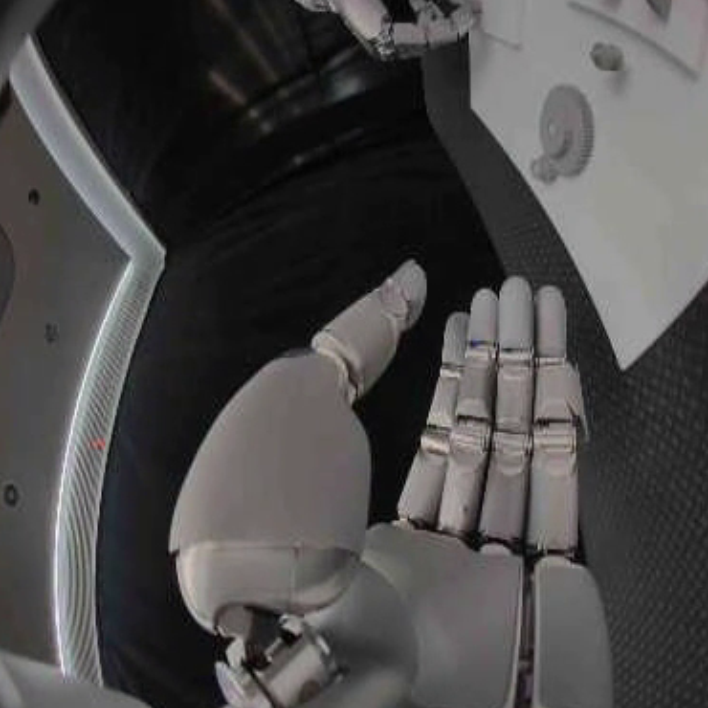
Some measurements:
Input: camera to the spot at [261, 345] distance pls
Output: 0.981 m
Input: checking depth order, the spot at [546, 196] or the spot at [398, 238] nearer the camera?
Output: The spot at [546, 196]
Input: How much farther into the scene does the spot at [268, 184] lie than the spot at [213, 150]?
Output: 0.251 m
Input: What's the camera depth reading for the spot at [268, 144]?
Output: 1.199 m
Input: Estimate depth: the spot at [360, 217].
Output: 1.107 m
Input: Roughly how far is the spot at [261, 345] from the spot at [360, 217] in the actual scene?
Output: 0.610 m
